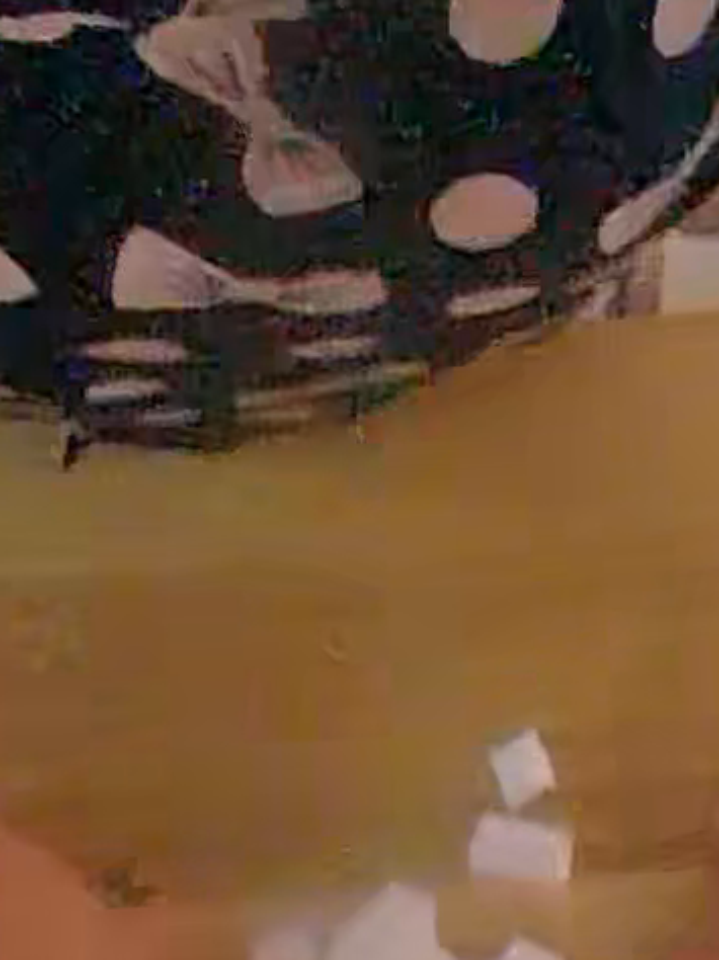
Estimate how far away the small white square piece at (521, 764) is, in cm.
54.6
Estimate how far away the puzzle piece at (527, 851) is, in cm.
53.7
